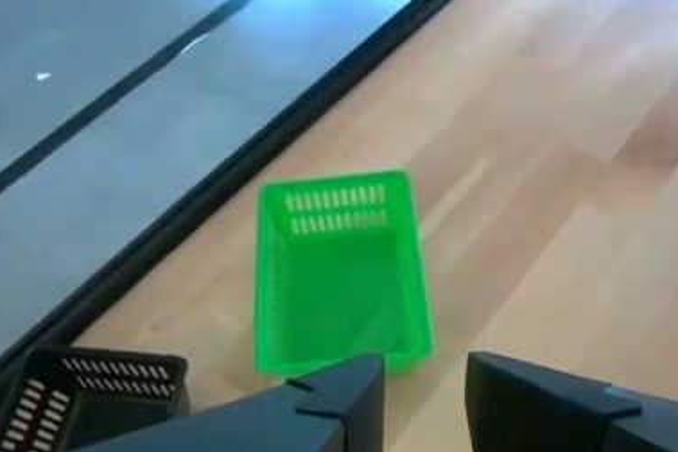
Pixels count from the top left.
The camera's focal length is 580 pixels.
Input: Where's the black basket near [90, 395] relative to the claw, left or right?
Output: left
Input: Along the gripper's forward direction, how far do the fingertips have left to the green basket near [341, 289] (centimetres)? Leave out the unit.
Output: 31.7
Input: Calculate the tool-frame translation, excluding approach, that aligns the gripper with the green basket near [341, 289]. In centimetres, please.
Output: left: 3.5 and down: 9.9
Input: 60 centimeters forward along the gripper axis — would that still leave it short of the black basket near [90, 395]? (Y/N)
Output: N
